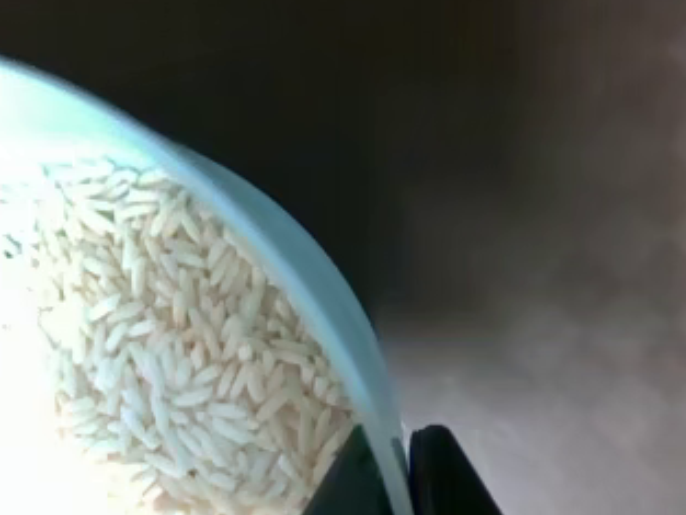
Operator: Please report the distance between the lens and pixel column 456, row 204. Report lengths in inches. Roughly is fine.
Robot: It's about 5 inches away.
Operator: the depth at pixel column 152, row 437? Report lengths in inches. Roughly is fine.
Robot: Estimated at 5 inches.
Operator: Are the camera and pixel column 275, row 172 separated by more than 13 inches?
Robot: No.
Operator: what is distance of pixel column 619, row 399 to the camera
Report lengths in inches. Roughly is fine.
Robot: Somewhere near 6 inches.
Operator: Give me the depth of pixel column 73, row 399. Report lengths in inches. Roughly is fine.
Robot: Depth: 5 inches.
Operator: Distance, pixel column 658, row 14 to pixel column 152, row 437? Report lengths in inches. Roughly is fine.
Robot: About 5 inches, straight-line.
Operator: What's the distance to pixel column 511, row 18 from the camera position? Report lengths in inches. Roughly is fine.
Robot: Depth: 5 inches.
